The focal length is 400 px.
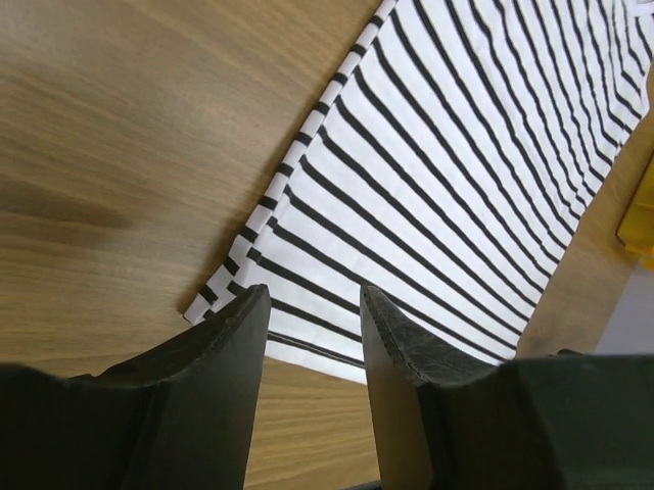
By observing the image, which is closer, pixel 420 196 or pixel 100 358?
pixel 100 358

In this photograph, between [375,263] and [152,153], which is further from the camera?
[375,263]

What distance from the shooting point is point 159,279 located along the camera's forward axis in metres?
0.188

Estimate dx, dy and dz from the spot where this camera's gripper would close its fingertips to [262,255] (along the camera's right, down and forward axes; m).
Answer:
(-0.031, -0.014, 0.065)

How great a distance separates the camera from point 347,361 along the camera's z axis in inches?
11.46

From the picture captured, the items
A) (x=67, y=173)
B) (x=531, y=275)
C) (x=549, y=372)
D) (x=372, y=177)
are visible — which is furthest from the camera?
(x=531, y=275)

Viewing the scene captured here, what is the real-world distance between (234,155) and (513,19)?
0.769ft

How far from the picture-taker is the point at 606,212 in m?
0.536

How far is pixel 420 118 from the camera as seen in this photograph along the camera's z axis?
258 millimetres

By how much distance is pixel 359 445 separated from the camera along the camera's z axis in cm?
33.9

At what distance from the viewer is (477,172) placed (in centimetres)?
31.7

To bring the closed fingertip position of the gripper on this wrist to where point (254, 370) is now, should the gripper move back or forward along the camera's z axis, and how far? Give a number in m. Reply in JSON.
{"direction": "back", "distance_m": 0.028}

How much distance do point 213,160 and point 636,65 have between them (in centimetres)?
48.3

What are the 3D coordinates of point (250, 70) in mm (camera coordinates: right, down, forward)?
(-36, -83, 183)

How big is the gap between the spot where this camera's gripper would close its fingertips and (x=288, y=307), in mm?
93

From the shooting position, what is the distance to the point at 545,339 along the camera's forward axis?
0.542 meters

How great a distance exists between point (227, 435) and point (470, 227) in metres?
0.292

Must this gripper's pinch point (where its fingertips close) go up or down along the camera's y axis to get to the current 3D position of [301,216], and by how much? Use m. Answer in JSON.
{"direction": "up", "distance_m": 0.035}

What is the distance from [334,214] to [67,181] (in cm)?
13.5

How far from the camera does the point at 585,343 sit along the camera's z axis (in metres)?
0.669

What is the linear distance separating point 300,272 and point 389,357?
0.157m

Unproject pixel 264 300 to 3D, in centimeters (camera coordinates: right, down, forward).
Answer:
(-2.2, 1.7, 13.3)

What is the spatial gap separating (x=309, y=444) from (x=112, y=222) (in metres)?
0.217

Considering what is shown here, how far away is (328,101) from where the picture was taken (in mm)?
210

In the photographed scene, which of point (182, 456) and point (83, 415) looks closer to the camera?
point (83, 415)

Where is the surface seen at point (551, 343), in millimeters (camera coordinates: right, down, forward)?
(314, 132, 562)

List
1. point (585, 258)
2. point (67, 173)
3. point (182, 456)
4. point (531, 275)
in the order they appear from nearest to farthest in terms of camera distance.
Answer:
point (182, 456)
point (67, 173)
point (531, 275)
point (585, 258)
